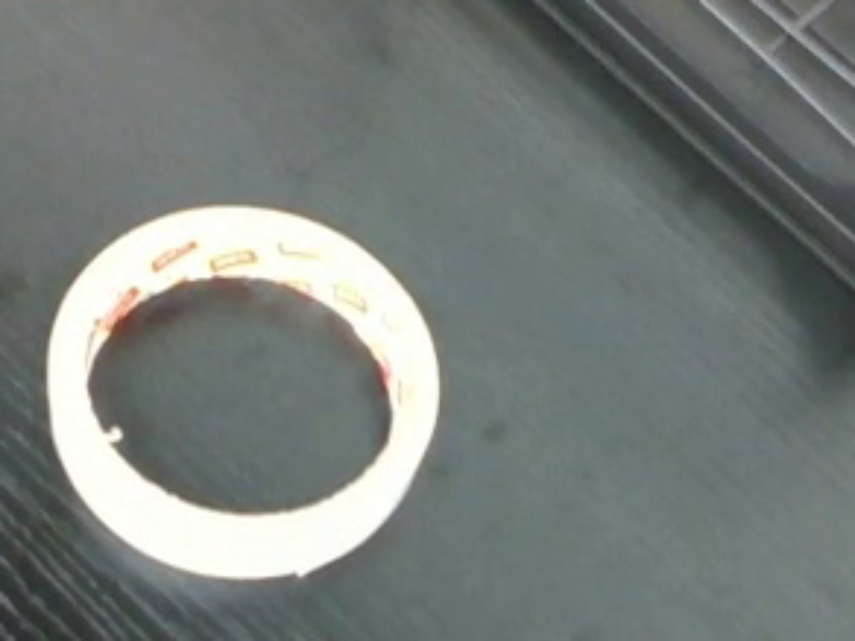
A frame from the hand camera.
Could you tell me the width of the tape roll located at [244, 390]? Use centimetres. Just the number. 9.4
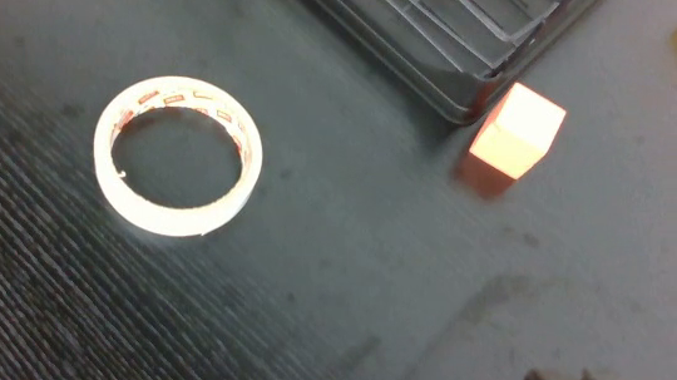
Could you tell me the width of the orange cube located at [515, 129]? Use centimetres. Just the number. 4.0
